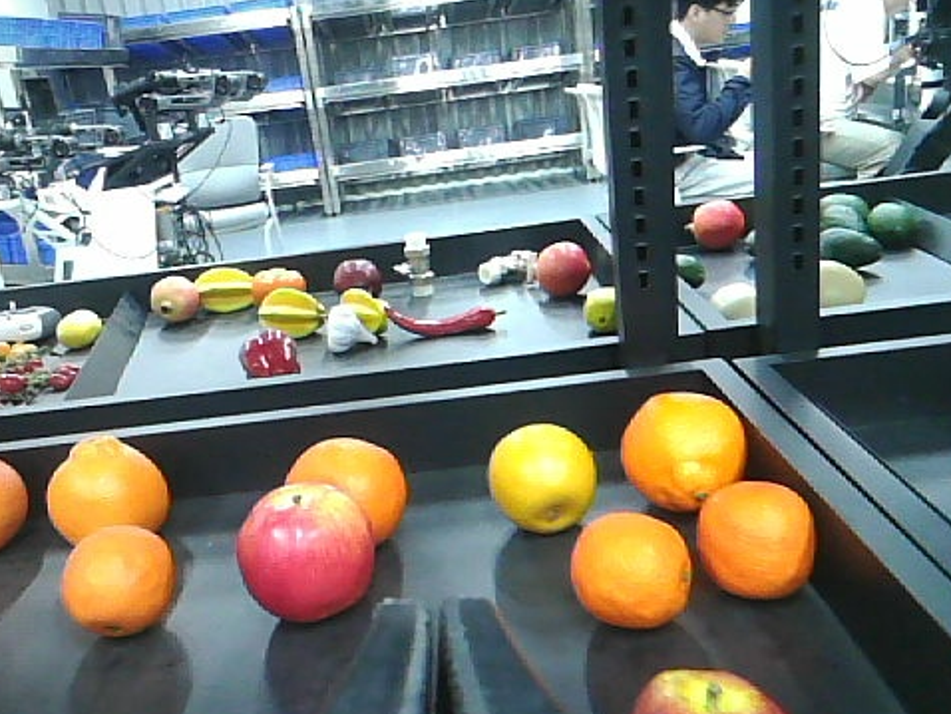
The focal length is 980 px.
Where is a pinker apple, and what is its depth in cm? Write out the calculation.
Position in the image: (305, 545)
Endpoints: (305, 484), (305, 621)
Size in the image = 621 - 484 = 137 px
Physical size: about 9.4 cm
Distance = focal length * physical size / size in the image = 980 * 9.4 / 137 = 67.2 cm
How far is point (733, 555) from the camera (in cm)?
62.3
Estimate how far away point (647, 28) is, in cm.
80.9
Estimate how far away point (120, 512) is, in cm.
80.1
